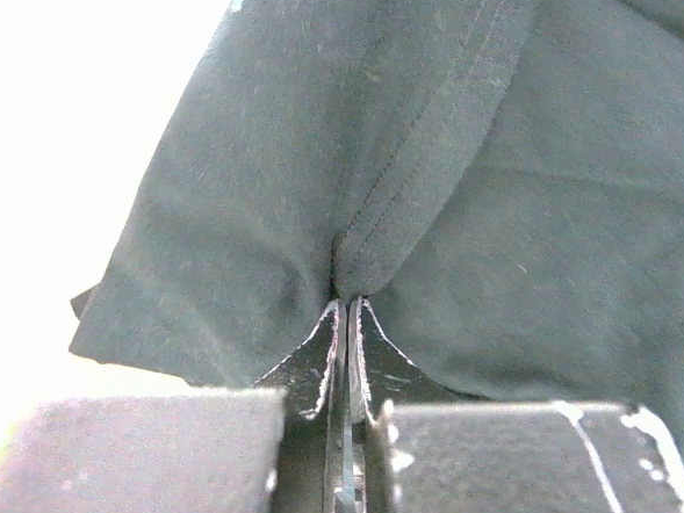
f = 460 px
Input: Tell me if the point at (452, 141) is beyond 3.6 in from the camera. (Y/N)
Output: Y
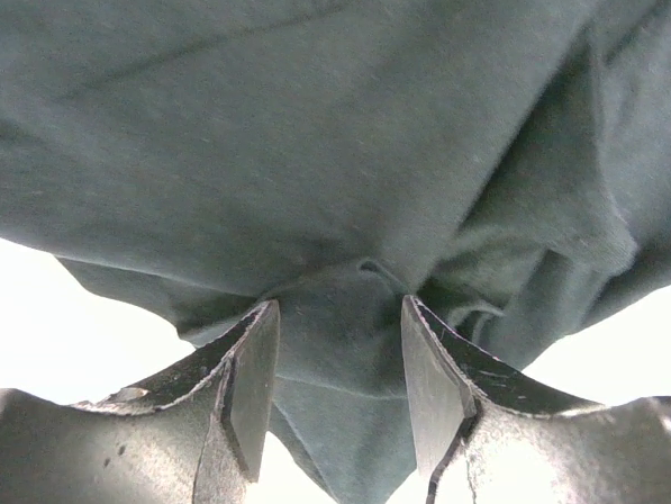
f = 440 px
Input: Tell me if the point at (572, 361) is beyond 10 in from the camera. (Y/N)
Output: N
